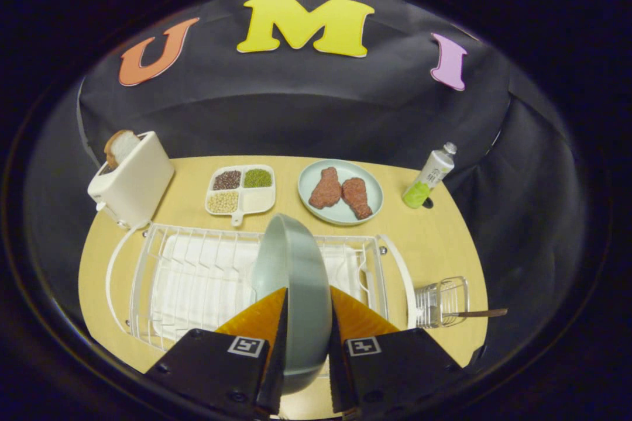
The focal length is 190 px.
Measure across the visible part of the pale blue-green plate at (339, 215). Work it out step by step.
True span ≈ 21.4 cm
Edges: (299, 178), (381, 206)
Apparent span = √((381 − 299)² + (206 − 178)²) = 87 px
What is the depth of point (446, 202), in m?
0.503
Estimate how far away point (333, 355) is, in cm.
6.2
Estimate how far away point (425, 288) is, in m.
0.268
